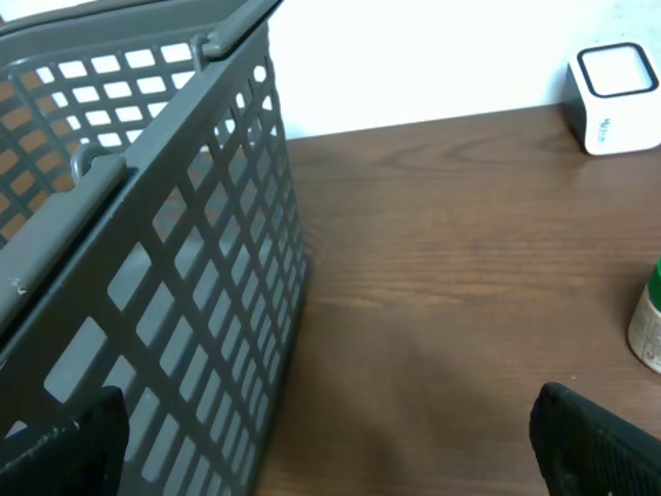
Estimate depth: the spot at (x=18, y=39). Somewhere near 372 mm.
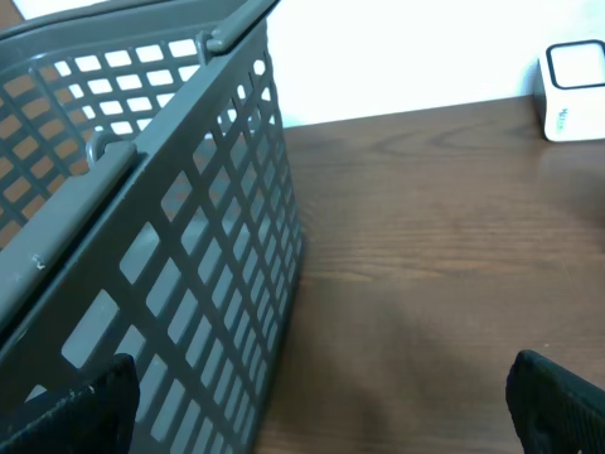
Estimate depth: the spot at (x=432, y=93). Somewhere near 631 mm.
